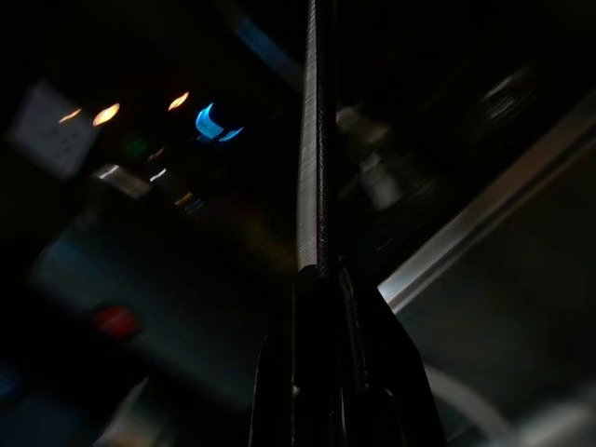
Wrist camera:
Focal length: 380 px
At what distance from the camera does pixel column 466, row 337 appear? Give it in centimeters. 33 centimeters
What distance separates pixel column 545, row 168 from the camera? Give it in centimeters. 30 centimeters
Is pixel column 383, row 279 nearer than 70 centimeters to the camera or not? yes
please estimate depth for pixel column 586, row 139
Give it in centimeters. 28 centimeters
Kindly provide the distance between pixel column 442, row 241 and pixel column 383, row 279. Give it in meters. 0.07 meters
